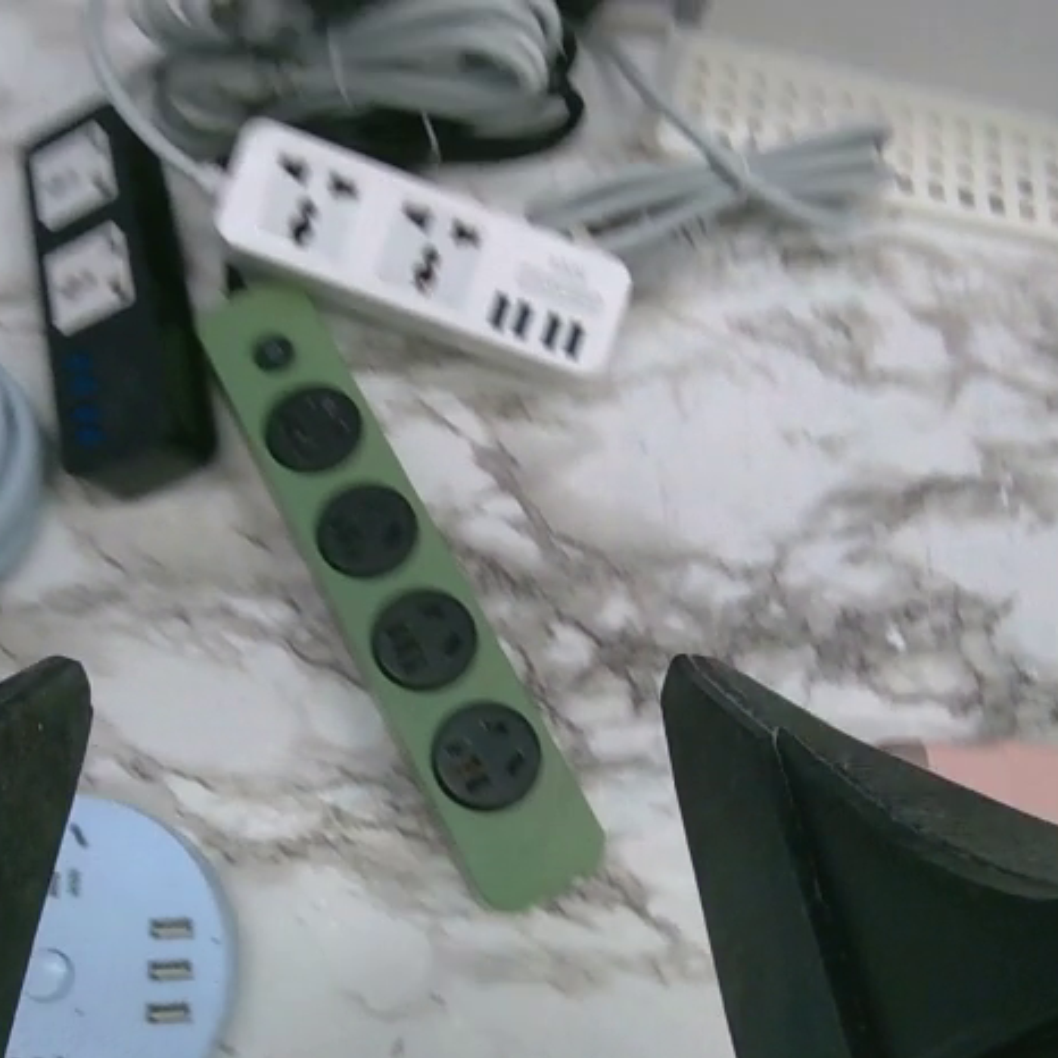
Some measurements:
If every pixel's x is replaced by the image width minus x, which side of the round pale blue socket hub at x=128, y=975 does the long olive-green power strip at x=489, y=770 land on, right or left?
Left.

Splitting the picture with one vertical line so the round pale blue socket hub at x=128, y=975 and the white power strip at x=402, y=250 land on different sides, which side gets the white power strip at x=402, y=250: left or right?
Right.

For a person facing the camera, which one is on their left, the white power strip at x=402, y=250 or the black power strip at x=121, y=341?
The white power strip.

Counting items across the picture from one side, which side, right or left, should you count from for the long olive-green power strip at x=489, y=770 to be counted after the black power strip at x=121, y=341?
Left.

